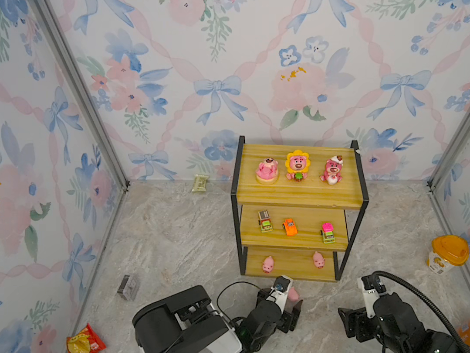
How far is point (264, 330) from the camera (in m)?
0.71
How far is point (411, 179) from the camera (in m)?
1.26
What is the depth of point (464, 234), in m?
1.09
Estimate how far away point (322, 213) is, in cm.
91.9
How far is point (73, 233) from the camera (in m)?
0.95
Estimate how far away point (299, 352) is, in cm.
84.8
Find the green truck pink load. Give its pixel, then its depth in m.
(328, 231), 0.837 m
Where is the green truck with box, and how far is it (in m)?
(264, 217), 0.855 m
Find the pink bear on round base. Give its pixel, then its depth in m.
(268, 172), 0.728 m
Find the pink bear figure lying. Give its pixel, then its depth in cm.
(332, 170), 71.6 cm
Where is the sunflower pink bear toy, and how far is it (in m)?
(297, 162), 0.722 m
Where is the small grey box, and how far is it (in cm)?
(128, 288), 90.6 cm
